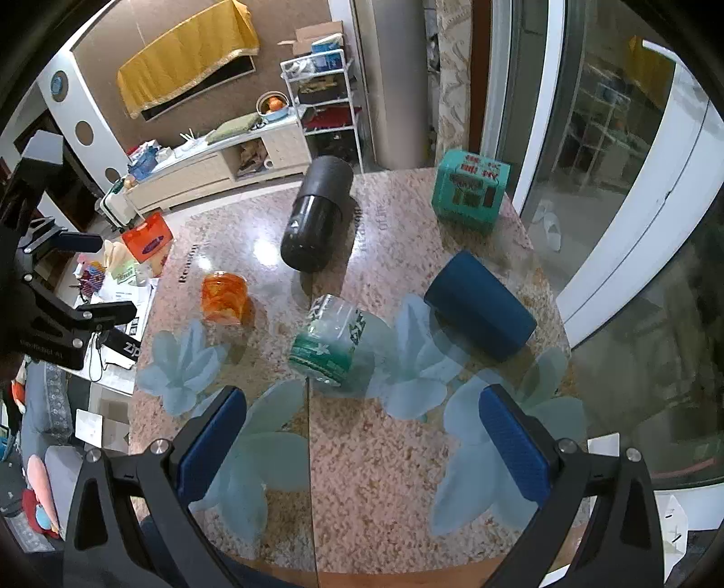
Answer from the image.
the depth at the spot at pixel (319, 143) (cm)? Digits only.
155
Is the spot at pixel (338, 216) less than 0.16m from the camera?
nope
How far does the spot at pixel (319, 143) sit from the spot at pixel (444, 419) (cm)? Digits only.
178
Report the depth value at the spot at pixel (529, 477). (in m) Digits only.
0.06
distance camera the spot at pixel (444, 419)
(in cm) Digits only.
27
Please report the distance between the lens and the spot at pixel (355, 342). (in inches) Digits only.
11
